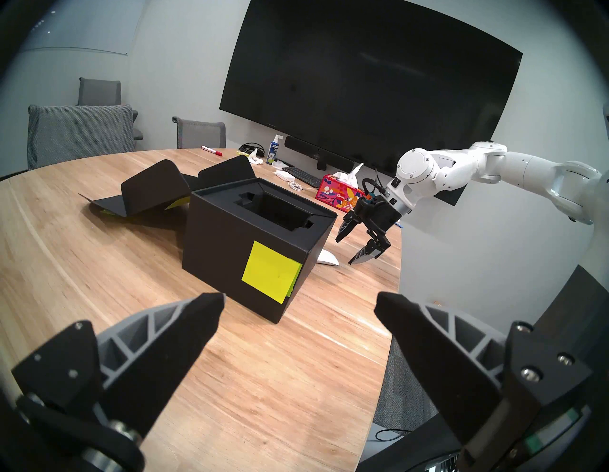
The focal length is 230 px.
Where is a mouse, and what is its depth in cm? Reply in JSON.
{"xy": [331, 261], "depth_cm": 61.2}
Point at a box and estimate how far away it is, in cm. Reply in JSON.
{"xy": [254, 238], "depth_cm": 33.9}
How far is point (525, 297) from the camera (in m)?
1.341
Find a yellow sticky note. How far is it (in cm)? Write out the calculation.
Pixel: (271, 272)
Edge pixels: (247, 261), (293, 285)
Span in the image = sqrt((293 - 247)^2 + (285 - 261)^2) = 52 px
Real span ≈ 8.0 cm
Distance from the camera = focal length * real span / span in the image = 230 * 8.0 / 52 = 35.4 cm
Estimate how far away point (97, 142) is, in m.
0.746
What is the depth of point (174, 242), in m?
0.475
